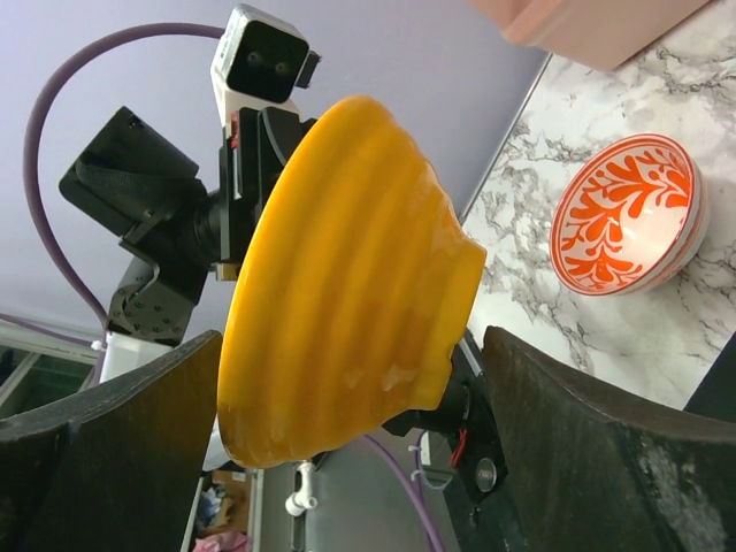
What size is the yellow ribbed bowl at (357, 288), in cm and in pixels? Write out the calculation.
Real span: about 9.4 cm
Edge pixels: (300, 458), (406, 135)
Apparent span = sqrt((406 - 300)^2 + (458 - 135)^2) = 340 px
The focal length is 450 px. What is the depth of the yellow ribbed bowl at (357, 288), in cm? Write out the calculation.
Distance = focal length * real span / apparent span = 450 * 9.4 / 340 = 12.4 cm
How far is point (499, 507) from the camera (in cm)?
40.3
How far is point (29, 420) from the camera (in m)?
0.08
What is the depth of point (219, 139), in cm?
59.5
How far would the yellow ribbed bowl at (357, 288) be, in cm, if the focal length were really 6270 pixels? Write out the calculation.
Distance = focal length * real span / apparent span = 6270 * 9.4 / 340 = 173.3 cm
